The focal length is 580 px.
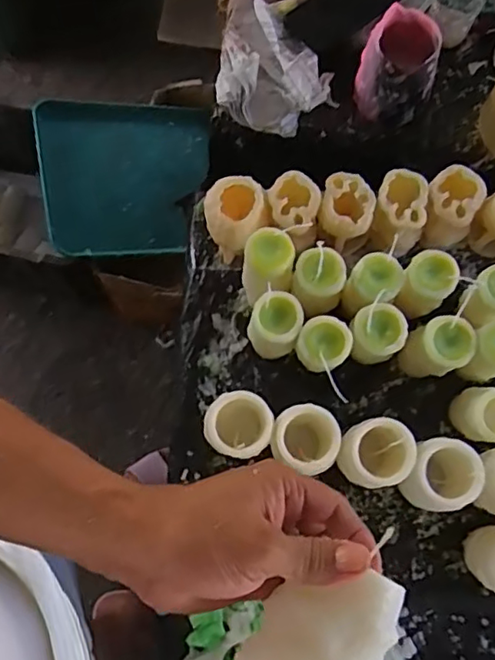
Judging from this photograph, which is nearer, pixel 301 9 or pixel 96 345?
pixel 301 9

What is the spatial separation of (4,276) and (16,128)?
1.234 ft

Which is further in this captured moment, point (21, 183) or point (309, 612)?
point (21, 183)

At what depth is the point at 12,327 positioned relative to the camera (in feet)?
5.01

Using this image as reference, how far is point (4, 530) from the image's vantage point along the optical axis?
1.057 ft

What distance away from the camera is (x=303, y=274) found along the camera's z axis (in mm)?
589

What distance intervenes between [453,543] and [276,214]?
40.7 cm

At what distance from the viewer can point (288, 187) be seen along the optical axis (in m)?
0.65

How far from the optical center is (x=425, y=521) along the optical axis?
63.1 cm

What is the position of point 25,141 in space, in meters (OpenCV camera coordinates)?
(-0.580, -0.493, 1.538)

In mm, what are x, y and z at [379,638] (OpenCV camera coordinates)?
(69, 160, 305)

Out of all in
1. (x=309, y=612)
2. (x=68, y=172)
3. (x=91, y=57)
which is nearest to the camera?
(x=309, y=612)

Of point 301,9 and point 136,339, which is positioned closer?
point 301,9

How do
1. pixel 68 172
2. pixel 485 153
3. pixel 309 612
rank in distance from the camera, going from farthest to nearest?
1. pixel 68 172
2. pixel 485 153
3. pixel 309 612

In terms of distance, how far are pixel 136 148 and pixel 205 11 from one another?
59.9 cm

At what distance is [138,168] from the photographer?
1.31 metres

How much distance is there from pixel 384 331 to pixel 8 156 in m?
1.37

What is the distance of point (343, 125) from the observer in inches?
30.24

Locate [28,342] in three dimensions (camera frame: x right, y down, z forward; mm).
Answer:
(-560, 32, 1520)

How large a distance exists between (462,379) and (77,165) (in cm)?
102.7

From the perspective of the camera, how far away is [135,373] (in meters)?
1.47

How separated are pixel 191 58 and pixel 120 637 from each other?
1490 millimetres

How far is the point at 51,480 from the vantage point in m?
0.32
